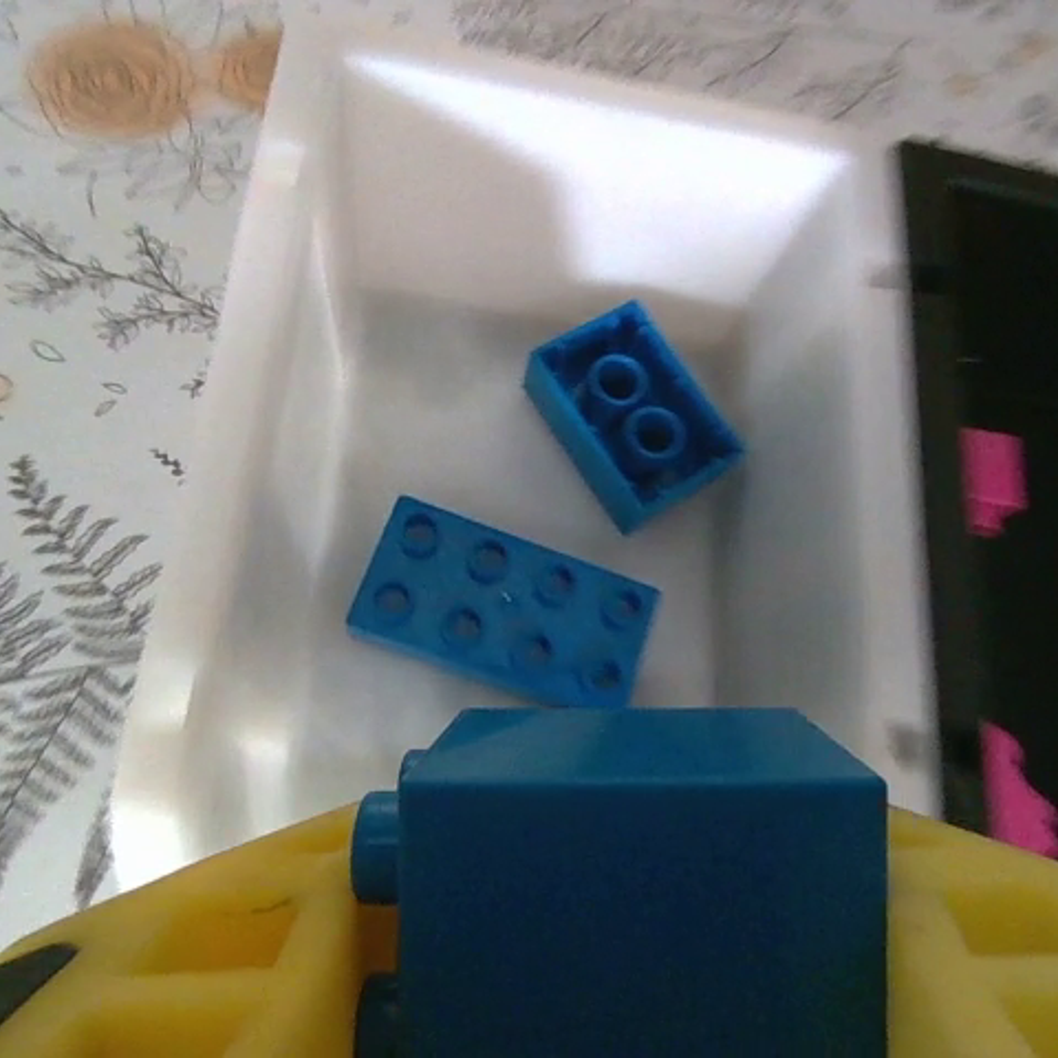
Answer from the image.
### If this photo were converted to a disparity image with closer points shown lighter, which would be darker, the blue lego @ <631, 882> or the blue brick @ <479, 600>?
1) the blue brick
2) the blue lego
1) the blue brick

### If a grayscale depth render shows close things white and distant things black, which would be whiter, the blue lego @ <631, 882> or the blue brick @ <479, 600>?
1) the blue brick
2) the blue lego
2) the blue lego

